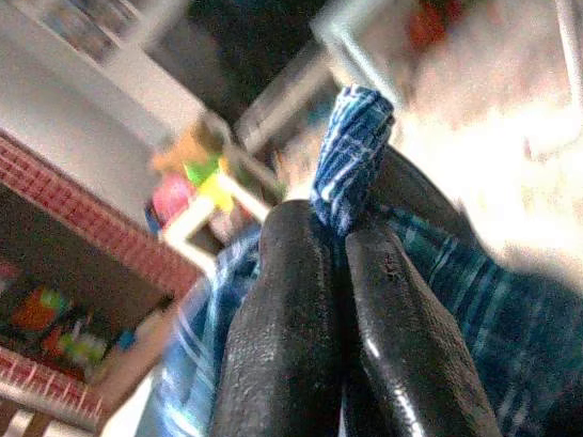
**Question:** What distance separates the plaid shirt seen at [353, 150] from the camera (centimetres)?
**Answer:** 8.6 cm

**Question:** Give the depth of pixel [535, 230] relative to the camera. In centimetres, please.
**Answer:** 97.2 cm

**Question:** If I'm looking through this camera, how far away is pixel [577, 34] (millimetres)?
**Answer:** 749 mm

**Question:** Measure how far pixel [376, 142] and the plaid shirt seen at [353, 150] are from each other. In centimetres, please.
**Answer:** 0.5 cm

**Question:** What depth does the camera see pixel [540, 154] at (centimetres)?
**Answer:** 108.1 cm

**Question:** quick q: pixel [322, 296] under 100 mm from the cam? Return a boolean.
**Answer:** true

